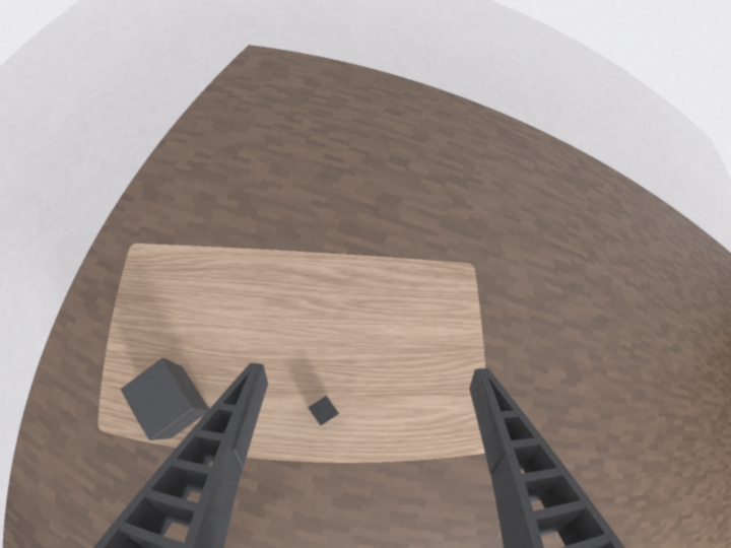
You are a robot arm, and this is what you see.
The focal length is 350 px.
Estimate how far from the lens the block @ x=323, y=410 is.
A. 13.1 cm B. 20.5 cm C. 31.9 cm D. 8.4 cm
C

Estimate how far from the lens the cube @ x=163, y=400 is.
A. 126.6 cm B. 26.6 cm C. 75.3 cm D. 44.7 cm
B

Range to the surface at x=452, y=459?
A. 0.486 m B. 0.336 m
B

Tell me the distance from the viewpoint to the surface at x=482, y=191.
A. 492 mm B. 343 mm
A

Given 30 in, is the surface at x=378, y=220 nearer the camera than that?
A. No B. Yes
B

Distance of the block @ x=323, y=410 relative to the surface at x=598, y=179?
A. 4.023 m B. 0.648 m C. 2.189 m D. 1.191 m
B

